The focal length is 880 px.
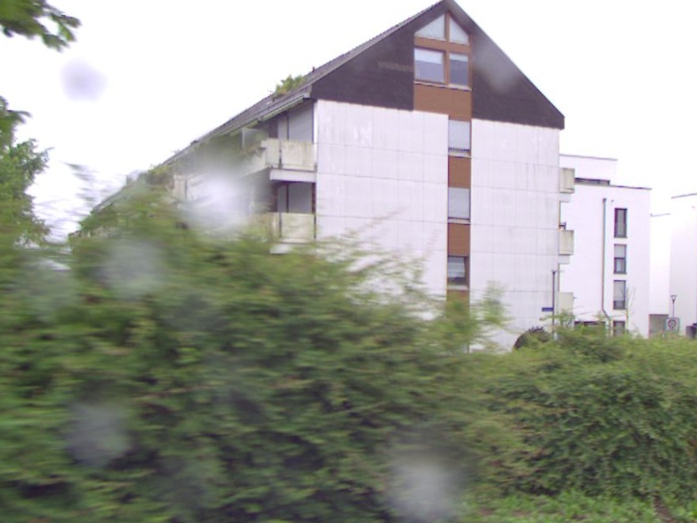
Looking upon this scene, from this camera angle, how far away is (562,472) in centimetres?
712

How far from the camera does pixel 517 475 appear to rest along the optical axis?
24.4 ft

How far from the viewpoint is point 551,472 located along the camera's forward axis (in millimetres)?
7147

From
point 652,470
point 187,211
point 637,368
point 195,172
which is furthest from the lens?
point 187,211

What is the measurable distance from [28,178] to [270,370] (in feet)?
193

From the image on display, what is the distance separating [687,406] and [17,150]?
2217 inches

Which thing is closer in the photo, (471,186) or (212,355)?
(212,355)

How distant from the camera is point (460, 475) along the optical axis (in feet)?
25.2

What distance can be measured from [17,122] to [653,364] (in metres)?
5.80

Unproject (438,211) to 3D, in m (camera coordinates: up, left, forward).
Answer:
(1.94, -3.72, 37.05)

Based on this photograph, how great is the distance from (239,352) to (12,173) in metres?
54.4

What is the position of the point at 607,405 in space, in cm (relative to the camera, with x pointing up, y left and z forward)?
(-116, -215, 736)

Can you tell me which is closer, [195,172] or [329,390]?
[329,390]

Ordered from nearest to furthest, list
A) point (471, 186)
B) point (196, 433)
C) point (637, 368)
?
point (196, 433) < point (637, 368) < point (471, 186)

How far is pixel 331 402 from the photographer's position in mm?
3990

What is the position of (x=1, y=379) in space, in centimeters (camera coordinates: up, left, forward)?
(-42, 127, 317)

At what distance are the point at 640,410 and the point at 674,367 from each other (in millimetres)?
1160

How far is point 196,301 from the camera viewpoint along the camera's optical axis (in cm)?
2936

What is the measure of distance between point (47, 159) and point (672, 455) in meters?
58.1

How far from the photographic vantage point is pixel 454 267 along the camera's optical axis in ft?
123

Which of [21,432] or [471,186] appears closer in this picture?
[21,432]

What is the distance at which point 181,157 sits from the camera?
49.0 meters

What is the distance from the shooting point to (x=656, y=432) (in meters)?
7.17
